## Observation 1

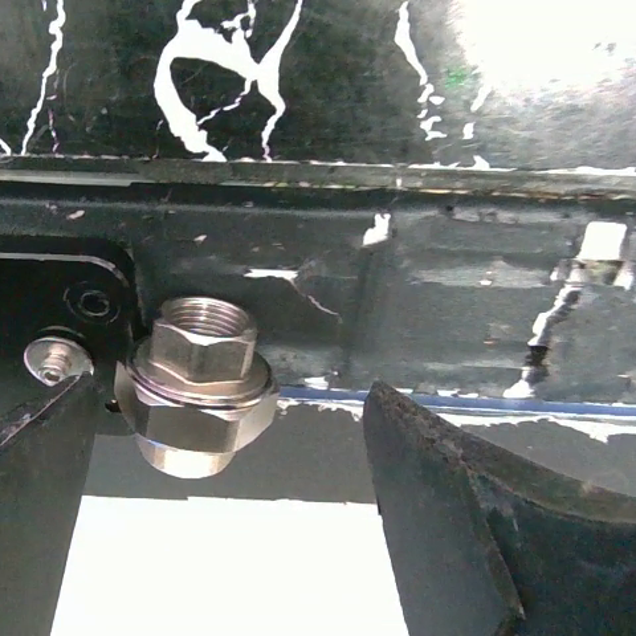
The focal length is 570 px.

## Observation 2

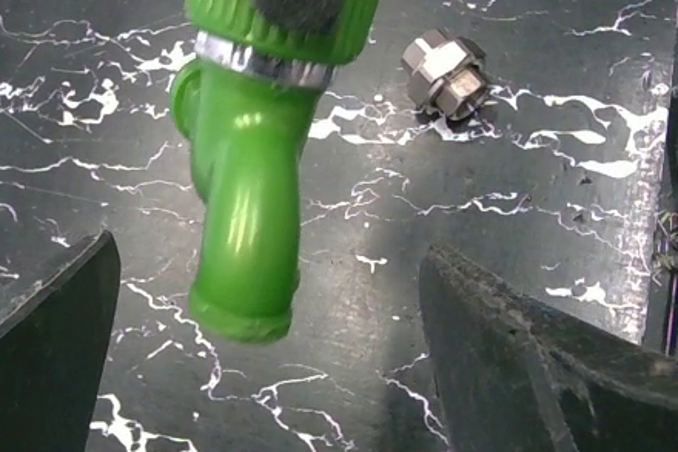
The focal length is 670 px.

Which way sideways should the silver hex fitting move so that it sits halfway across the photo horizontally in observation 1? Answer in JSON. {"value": "right"}
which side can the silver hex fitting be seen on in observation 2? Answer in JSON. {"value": "right"}
